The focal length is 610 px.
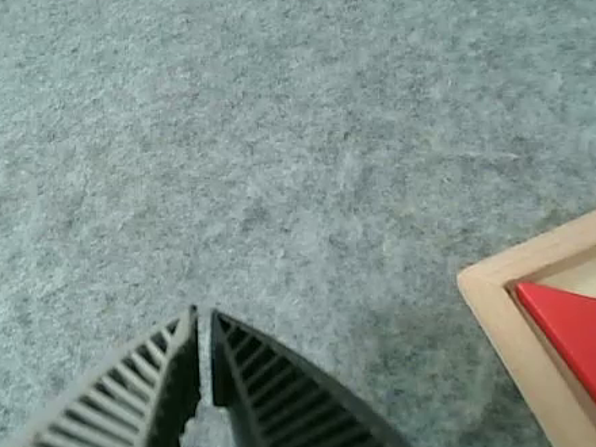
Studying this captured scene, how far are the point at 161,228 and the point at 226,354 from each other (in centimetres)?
13.5

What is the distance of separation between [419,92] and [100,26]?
7.58 inches

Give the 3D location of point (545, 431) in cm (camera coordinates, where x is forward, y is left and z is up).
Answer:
(16.1, -6.3, -5.3)

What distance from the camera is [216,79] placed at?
0.923 feet

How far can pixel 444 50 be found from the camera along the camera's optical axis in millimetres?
250

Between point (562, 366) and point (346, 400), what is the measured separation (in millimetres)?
92

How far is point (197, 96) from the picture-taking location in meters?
0.279

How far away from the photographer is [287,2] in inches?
11.69

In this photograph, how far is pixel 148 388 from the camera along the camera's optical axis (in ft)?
0.336

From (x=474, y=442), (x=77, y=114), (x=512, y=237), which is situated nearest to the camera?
(x=474, y=442)

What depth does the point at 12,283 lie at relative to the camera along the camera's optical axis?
0.822 feet

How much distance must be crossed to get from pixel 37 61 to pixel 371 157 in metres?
0.214

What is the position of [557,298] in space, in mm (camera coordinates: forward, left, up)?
(173, -71, -21)

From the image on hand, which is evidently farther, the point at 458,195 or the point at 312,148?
the point at 312,148

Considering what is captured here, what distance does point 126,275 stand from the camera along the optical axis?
23.5cm

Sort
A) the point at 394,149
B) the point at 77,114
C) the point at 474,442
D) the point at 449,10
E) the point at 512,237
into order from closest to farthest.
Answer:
the point at 474,442
the point at 512,237
the point at 394,149
the point at 449,10
the point at 77,114

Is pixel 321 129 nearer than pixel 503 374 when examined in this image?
No

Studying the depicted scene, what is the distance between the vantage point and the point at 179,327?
0.122 meters

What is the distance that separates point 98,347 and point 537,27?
0.207m

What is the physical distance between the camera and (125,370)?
0.347 feet

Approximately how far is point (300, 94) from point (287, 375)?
17.4 centimetres

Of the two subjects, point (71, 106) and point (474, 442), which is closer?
point (474, 442)

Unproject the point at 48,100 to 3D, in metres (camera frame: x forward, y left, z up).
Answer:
(0.313, 0.131, 0.064)
